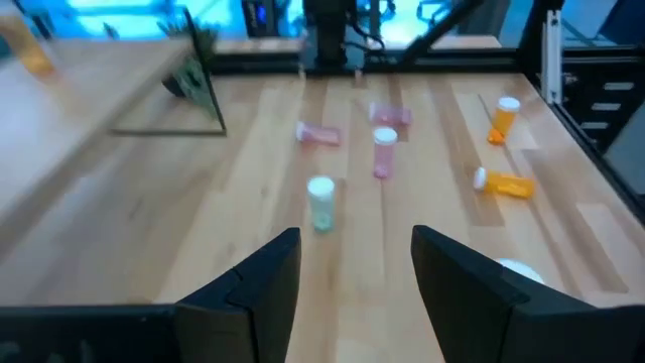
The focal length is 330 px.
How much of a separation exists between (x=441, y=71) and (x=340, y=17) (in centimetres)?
21.5

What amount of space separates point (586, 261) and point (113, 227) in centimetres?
51.3

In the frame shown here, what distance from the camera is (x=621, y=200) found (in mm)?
374

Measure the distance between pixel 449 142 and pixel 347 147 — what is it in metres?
0.147

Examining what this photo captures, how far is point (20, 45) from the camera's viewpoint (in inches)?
12.90

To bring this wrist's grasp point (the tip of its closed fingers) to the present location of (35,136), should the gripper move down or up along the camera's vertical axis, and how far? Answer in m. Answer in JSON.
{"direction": "up", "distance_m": 0.058}

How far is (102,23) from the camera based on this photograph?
3406mm

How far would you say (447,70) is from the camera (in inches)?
24.27

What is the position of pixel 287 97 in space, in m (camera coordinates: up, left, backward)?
(0.156, 0.068, -0.582)

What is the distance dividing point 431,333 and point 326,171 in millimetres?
231

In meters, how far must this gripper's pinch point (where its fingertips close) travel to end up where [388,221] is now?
0.267

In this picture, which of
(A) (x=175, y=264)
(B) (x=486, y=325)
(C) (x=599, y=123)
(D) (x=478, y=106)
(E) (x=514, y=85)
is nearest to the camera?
(B) (x=486, y=325)

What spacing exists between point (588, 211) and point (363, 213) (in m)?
0.254

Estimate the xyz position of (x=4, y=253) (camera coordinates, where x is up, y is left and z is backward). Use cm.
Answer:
(-7.7, 35.8, -36.0)

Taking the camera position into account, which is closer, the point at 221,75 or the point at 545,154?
the point at 545,154

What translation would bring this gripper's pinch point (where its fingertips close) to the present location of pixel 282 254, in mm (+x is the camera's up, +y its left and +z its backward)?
(1, 21, 27)

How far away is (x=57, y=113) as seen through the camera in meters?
0.285

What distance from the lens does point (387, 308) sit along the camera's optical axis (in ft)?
0.973

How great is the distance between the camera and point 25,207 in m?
0.209

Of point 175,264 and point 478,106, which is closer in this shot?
point 175,264

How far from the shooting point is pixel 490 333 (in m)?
0.064

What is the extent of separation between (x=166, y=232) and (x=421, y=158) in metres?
0.334

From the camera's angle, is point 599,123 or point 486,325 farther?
point 599,123

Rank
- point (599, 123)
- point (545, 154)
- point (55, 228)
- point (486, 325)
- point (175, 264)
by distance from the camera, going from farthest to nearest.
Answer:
point (599, 123)
point (545, 154)
point (55, 228)
point (175, 264)
point (486, 325)

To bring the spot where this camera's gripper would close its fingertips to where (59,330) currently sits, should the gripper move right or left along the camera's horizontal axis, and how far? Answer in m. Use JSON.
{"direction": "left", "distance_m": 0.040}

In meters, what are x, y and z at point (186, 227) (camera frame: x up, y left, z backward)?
(-0.049, 0.161, -0.376)

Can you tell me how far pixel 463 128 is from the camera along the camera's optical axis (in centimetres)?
48.9
